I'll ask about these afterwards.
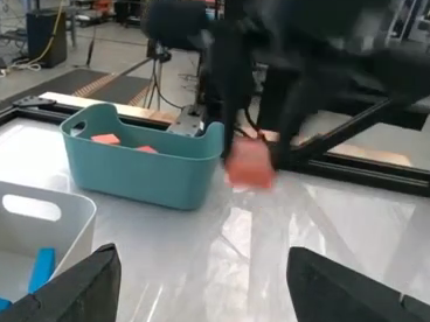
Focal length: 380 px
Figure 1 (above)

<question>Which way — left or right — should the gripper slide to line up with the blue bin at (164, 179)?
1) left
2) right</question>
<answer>1)</answer>
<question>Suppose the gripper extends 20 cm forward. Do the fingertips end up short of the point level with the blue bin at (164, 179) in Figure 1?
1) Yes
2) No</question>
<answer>1)</answer>
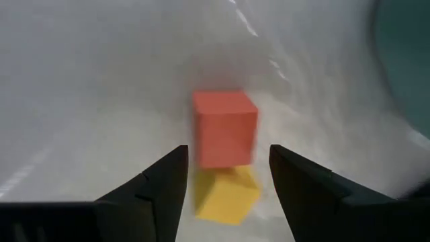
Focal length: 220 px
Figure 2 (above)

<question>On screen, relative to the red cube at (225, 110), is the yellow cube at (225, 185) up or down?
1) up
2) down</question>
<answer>2)</answer>
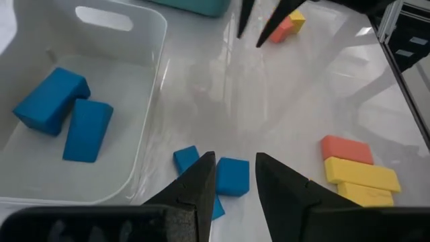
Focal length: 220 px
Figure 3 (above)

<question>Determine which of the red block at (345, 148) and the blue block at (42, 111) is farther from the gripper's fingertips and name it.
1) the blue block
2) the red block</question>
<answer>2)</answer>
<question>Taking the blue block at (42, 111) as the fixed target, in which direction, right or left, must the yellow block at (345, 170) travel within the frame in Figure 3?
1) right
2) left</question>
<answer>2)</answer>
